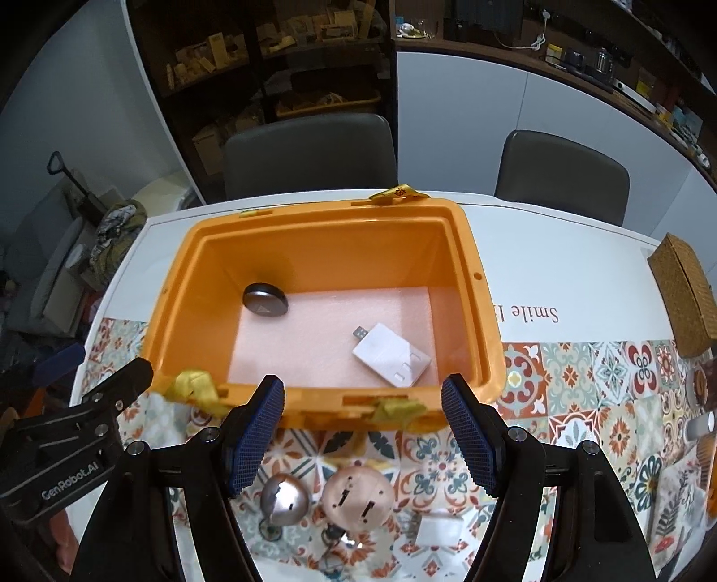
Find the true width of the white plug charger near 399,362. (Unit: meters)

0.047 m.

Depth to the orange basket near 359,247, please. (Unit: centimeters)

29.0 cm.

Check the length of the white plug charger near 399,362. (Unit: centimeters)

8.8 cm.

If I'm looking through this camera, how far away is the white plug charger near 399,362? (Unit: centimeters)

28.9 cm.

